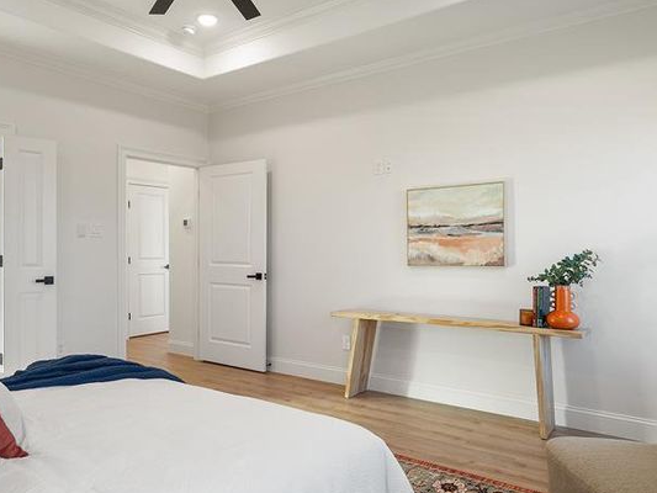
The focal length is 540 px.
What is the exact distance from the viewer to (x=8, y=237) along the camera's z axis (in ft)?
13.2

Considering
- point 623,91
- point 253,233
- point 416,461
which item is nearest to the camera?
point 416,461

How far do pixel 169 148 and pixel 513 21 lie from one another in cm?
333

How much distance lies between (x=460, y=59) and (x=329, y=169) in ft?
4.67

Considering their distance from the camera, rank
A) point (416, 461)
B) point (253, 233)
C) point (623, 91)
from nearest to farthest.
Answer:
point (416, 461), point (623, 91), point (253, 233)

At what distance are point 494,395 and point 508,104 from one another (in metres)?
2.11

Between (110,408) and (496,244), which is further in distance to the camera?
(496,244)

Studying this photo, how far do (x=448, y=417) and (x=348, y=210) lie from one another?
1900 mm

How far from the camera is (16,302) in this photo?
13.3 feet

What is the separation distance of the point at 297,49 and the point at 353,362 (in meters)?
2.52

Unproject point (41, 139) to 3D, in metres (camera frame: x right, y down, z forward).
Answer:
(-2.31, -0.85, 4.25)

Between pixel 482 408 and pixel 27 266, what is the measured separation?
363 cm

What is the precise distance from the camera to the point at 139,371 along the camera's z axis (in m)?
2.45

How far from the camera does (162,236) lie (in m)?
7.92

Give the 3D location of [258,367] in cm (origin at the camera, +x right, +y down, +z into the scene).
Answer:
(-69, 117, 521)

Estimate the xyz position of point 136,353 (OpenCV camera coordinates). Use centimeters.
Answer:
(-224, 124, 619)

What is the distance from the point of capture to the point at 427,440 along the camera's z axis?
340 centimetres

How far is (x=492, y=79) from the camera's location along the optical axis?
4061 mm

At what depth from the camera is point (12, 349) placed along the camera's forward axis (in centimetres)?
404

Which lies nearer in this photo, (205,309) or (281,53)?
(281,53)

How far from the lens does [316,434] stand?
158 centimetres

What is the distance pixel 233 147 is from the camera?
18.4 ft

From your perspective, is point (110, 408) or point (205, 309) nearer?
point (110, 408)
